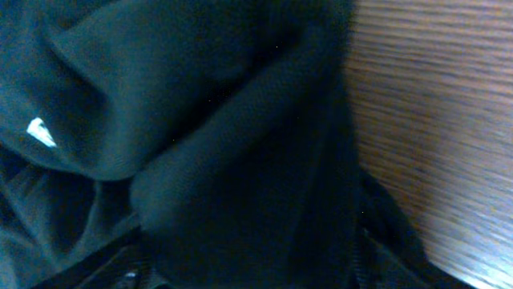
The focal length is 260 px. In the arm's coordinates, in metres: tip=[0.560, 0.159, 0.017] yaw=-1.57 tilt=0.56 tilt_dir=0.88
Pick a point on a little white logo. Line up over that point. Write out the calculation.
Little white logo: pixel (38, 131)
Going straight down, the gripper lands at: (253, 239)
Error right in the image ≈ -0.118 m
Error up in the image ≈ 0.037 m
Image right, in the arm's axes = (cos(yaw), sin(yaw)) = (cos(-1.57), sin(-1.57)) = (0.001, -1.000)
Image up, in the arm's axes = (-sin(yaw), cos(yaw)) = (1.000, 0.001)
Move = error right · image right + error up · image up = -0.118 · (0.001, -1.000) + 0.037 · (1.000, 0.001) = (0.037, 0.118) m
Target = tip + move = (0.560, 0.159) + (0.037, 0.118) = (0.597, 0.277) m
Distance to move = √(0.037² + 0.118²) = 0.124 m
Lined up already (within 0.02 m)? 0.124 ≥ 0.02, so no
